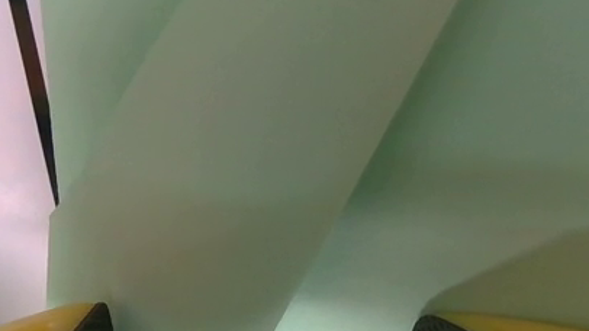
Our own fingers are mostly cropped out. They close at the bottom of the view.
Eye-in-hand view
- Which ways, and how much each, should the gripper shift so its fingertips land on the paper @ 245,127? Round it.
- 0 centimeters to the left, 4 centimeters up and 0 centimeters forward
